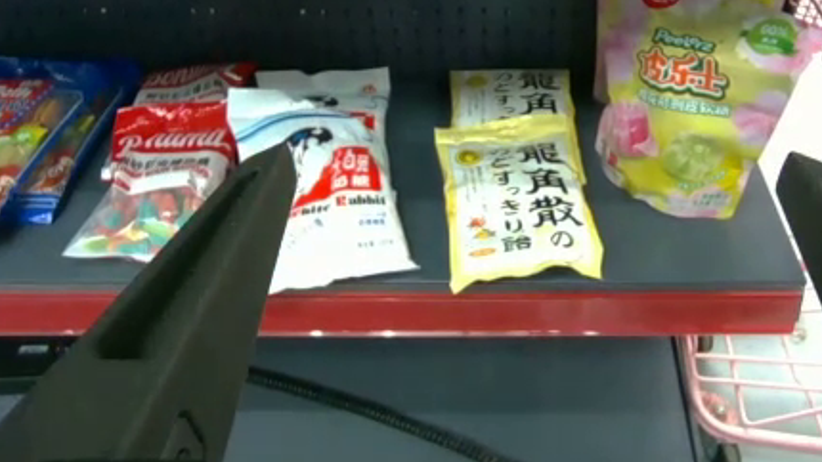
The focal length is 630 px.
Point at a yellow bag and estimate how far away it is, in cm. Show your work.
Position in the image: (522, 228)
Edges: (447, 209), (584, 194)
Span in pixels = sqrt((584 - 447)^2 + (209 - 194)^2) = 138 px
True span: about 12.1 cm
Depth = focal length * true span / span in pixels = 630 * 12.1 / 138 = 55.2 cm
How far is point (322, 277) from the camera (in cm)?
49.3
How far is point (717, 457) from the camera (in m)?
0.859
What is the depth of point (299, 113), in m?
0.556
